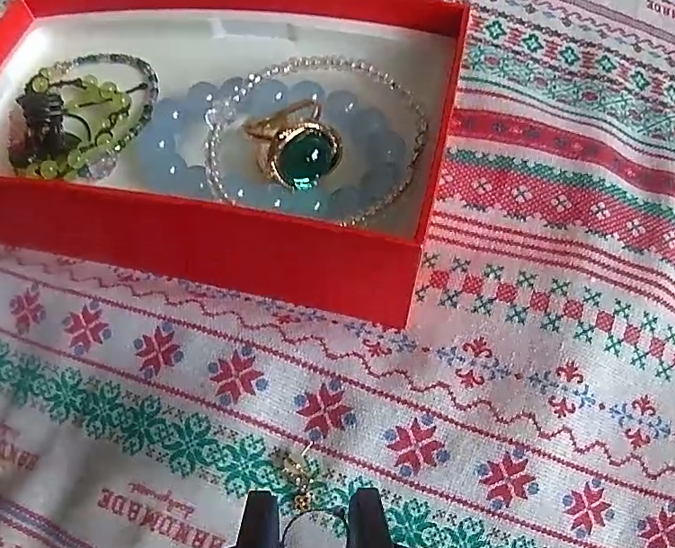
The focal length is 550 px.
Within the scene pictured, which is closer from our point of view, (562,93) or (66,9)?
(66,9)

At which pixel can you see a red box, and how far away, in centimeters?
[221,250], 15.1 centimeters

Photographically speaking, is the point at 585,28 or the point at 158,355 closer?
the point at 158,355

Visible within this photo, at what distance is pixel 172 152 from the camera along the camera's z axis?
16.0cm

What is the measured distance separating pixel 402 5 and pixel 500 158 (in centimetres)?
6.7

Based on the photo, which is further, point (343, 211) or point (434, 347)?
point (434, 347)

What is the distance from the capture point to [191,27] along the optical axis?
0.18 metres

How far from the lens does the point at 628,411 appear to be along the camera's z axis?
154 millimetres

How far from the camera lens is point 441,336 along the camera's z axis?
17.1 cm

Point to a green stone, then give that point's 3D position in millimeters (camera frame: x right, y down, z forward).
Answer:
(298, 157), at (-10, -32, 151)

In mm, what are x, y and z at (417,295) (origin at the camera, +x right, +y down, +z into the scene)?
(26, 7, 180)

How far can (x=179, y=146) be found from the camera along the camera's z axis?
6.33 inches

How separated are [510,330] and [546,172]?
65 millimetres

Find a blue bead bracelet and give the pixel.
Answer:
(179, 142)

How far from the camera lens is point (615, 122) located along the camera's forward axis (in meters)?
0.20

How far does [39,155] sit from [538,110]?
18.1 cm

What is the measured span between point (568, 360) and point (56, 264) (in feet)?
0.59

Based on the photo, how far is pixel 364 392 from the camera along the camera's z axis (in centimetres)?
15.9

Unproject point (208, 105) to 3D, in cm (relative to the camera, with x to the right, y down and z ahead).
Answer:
(-4.0, -5.4, 16.6)

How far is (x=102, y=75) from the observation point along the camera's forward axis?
18.4 centimetres
